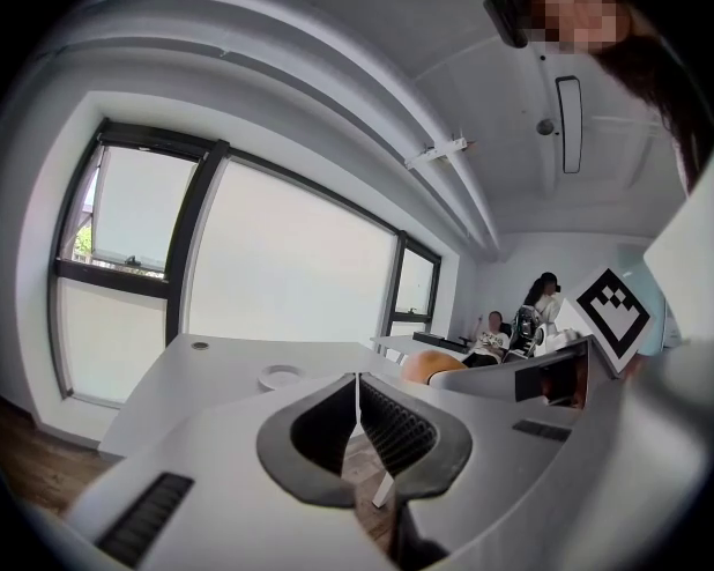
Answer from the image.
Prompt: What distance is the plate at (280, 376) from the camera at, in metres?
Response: Approx. 0.458 metres

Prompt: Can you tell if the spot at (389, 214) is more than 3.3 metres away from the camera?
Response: No

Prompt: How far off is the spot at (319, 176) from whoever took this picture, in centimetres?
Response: Approx. 102.6 centimetres

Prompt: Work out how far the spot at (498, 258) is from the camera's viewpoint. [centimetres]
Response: Approx. 233.0 centimetres

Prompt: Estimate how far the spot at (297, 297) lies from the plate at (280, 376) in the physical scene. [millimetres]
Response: Approx. 752 millimetres

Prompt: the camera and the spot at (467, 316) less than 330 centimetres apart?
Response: Yes

